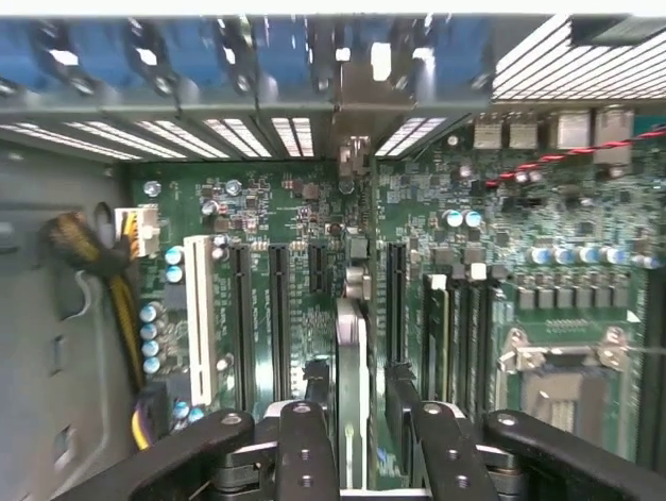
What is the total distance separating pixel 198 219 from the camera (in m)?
0.219

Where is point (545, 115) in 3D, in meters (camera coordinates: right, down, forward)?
(0.101, -0.064, 0.197)

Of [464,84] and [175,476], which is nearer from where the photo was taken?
[175,476]

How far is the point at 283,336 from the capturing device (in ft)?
0.738

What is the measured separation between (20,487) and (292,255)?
14.2cm

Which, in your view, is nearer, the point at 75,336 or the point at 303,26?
the point at 303,26

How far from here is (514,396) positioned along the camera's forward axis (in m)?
0.230

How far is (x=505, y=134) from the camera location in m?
0.205

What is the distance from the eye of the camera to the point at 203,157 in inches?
8.00

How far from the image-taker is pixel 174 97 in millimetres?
109

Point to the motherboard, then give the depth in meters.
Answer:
(527, 269), 0.226 meters

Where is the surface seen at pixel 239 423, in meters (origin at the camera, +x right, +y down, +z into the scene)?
(-0.022, 0.040, 0.097)

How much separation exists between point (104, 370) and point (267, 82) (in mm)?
166

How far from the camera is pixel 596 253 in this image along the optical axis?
225 mm

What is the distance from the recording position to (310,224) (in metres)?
0.221

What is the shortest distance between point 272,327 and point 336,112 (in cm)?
13.8

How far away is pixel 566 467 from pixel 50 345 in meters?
0.176

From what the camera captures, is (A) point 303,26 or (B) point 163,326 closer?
(A) point 303,26

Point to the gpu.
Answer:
(353, 345)
